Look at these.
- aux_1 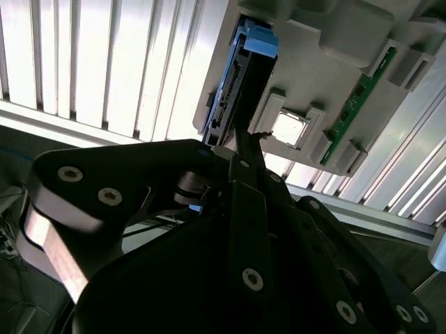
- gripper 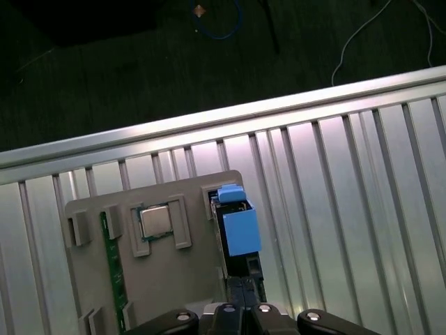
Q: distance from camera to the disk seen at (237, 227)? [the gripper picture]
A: 0.169 meters.
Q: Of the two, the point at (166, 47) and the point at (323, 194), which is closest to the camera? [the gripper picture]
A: The point at (323, 194).
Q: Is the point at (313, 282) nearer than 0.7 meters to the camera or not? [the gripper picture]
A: Yes.
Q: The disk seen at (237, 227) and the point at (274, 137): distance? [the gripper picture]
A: 0.190 meters.
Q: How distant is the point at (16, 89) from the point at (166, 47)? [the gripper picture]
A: 0.646 meters.
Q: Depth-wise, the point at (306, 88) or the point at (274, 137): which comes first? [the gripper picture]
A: The point at (274, 137).
